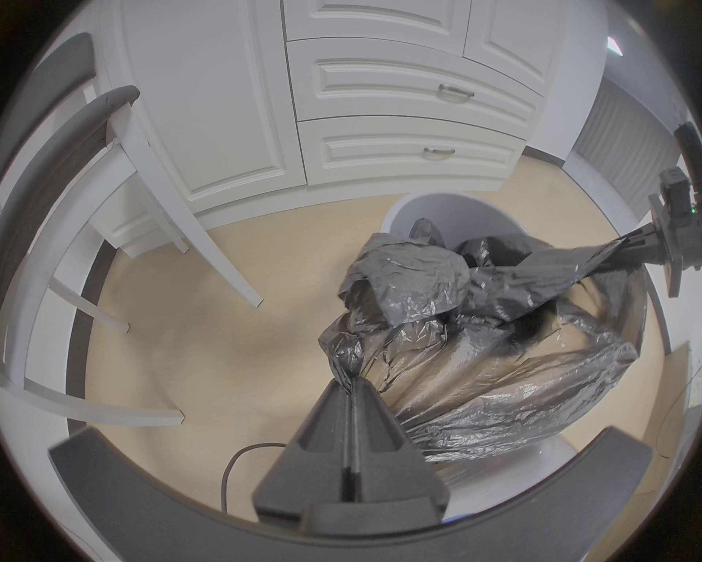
The estimated depth of point x=222, y=265 from the camera is 27.8 centimeters.
Between point x=426, y=117 and point x=212, y=263, the object deeper in the scene is point x=426, y=117.
The actual distance between point x=222, y=265 and point x=407, y=115 is close to 53.4 centimeters.
The camera sees point x=274, y=382 at a depth of 32.8 centimeters.
Measured from the camera, the closer of point x=242, y=227 and point x=407, y=115 is point x=407, y=115.
